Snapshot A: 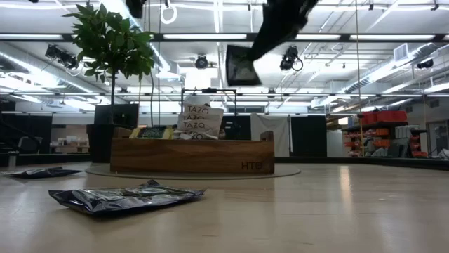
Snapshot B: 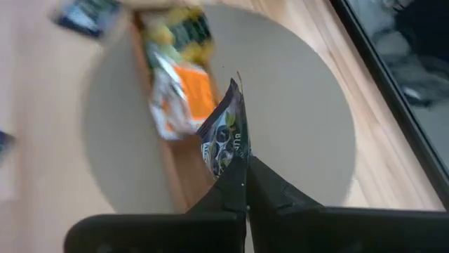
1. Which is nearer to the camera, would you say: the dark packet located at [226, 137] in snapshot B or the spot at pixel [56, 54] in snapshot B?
The dark packet located at [226, 137] in snapshot B.
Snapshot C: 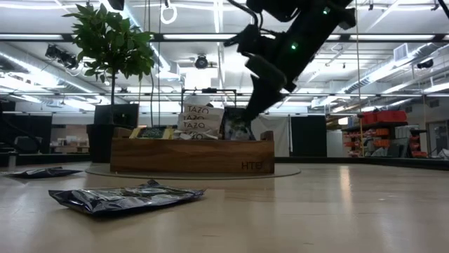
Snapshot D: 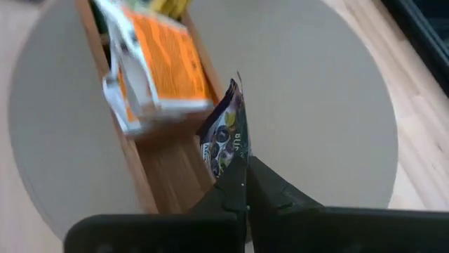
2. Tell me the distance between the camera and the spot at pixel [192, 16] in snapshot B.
About 26.2 cm from the camera.
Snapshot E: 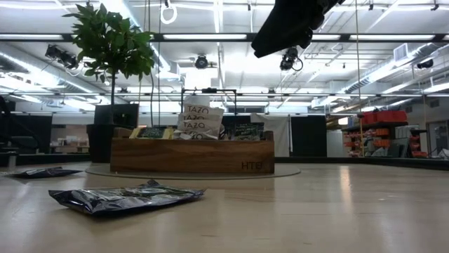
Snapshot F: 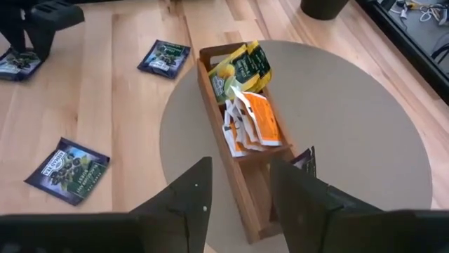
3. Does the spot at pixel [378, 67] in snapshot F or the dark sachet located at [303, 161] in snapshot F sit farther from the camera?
It would be the spot at pixel [378, 67] in snapshot F.
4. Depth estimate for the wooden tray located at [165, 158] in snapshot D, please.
I'd estimate 18.1 cm.
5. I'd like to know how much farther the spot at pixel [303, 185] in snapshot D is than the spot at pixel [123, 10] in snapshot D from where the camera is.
9.5 cm more distance.
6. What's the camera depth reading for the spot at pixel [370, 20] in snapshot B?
The spot at pixel [370, 20] in snapshot B sits about 193.9 cm away.
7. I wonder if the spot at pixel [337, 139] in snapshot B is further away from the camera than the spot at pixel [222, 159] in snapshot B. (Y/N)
Y
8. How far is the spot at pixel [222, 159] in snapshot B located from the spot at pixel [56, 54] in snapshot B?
Looks like 27.7 cm.
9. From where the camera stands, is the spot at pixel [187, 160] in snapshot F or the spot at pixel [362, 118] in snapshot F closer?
I'd say the spot at pixel [187, 160] in snapshot F.
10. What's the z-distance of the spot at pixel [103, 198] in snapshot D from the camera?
Estimated at 17.0 cm.
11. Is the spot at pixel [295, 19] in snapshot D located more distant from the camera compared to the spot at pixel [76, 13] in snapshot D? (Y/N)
Y
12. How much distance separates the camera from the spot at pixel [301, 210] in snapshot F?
Its depth is about 7.4 cm.
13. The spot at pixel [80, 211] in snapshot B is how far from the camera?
That's 22.6 cm.
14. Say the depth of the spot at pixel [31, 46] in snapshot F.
It's about 37.7 cm away.
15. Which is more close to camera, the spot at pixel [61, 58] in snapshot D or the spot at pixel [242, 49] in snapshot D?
the spot at pixel [61, 58] in snapshot D
